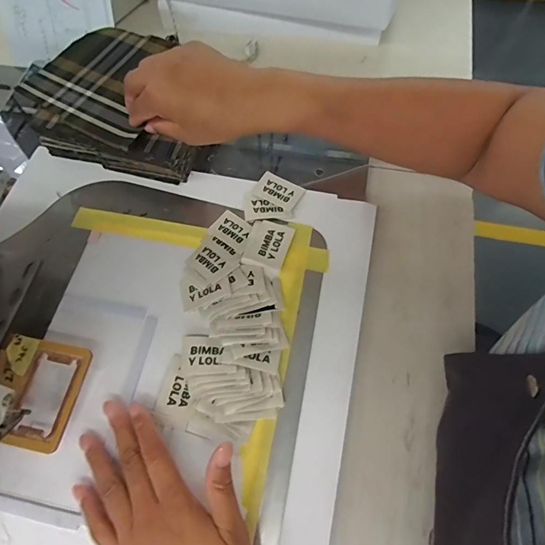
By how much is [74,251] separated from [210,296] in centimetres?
15.6

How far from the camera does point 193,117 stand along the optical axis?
1.046 feet

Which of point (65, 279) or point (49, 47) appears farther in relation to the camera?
point (49, 47)

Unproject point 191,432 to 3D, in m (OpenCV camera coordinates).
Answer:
(-0.066, 0.129, 0.310)

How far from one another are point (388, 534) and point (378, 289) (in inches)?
7.81

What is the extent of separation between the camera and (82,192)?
0.41 m

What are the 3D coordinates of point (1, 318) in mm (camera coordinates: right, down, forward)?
(-232, 40, 325)

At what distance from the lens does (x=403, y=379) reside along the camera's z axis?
0.34 metres

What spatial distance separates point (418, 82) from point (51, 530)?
45.9 cm

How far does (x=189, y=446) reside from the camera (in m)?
0.30

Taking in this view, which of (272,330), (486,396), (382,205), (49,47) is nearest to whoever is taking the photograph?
(486,396)

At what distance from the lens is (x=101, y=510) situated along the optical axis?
0.28 m

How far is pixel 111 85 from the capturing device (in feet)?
1.34

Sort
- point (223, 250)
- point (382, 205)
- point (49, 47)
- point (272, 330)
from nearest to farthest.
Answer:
point (272, 330) < point (223, 250) < point (382, 205) < point (49, 47)

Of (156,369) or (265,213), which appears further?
(265,213)

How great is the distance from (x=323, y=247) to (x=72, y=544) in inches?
12.16

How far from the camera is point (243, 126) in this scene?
1.046ft

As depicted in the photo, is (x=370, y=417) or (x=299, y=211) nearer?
(x=370, y=417)

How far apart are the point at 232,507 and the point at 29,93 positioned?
1.485 ft

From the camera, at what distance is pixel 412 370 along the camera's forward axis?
0.34m

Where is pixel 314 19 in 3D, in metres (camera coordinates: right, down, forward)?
(0.053, -0.322, 0.476)

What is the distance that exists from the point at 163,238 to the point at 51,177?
162mm

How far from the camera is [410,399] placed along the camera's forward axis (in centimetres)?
33.1
